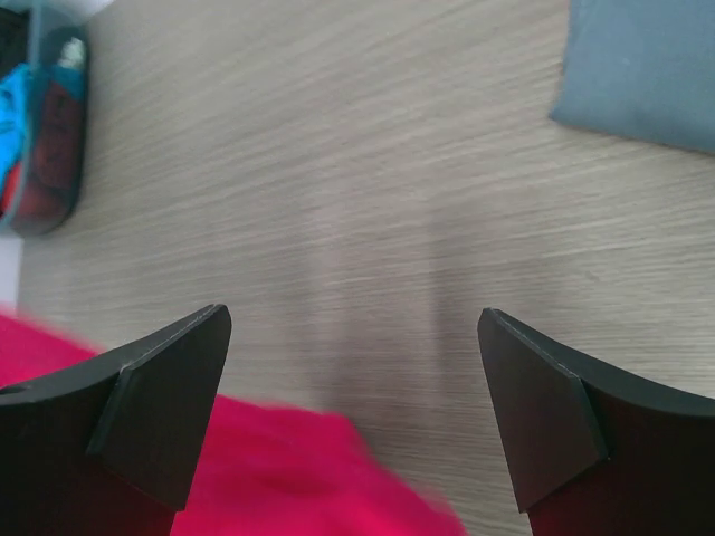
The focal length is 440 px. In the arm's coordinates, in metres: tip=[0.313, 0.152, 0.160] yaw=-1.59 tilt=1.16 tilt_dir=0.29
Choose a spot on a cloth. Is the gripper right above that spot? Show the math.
Cloth: at (639, 56)
Going straight down, the gripper lands at: (486, 334)
Gap right in the image: about 0.094 m
Gap up in the image: about 0.142 m
Image right, in the arm's axes = (cos(yaw), sin(yaw)) = (cos(-1.59), sin(-1.59)) = (-0.019, -1.000)
Image up, in the arm's axes = (-sin(yaw), cos(yaw)) = (1.000, -0.019)
Move = gap right * image right + gap up * image up = 0.094 * (-0.019, -1.000) + 0.142 * (1.000, -0.019) = (0.140, -0.097) m
New position = tip + move = (0.313, 0.152) + (0.140, -0.097) = (0.453, 0.055) m
Distance to move = sqrt(0.140^2 + (-0.097)^2) = 0.170 m
Lined up (within 0.02 m)? 0.170 >= 0.02, so no
